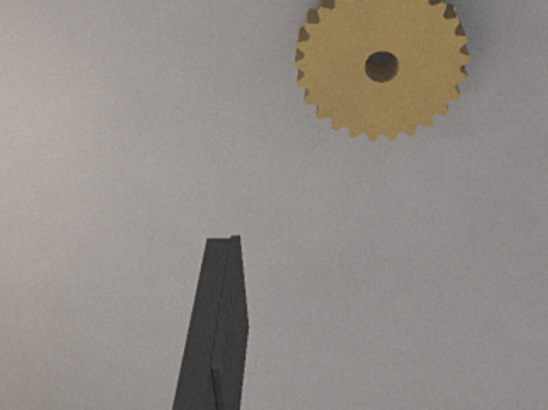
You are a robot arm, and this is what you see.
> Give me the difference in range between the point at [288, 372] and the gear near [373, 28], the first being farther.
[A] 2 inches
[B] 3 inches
[B] 3 inches
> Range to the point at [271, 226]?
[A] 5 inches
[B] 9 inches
[B] 9 inches
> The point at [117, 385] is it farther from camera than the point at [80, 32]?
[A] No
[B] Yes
[B] Yes
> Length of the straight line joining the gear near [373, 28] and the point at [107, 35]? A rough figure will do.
3 inches.
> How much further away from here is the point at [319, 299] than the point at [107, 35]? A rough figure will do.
2 inches.
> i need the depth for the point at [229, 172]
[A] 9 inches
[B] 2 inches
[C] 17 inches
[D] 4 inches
[A] 9 inches
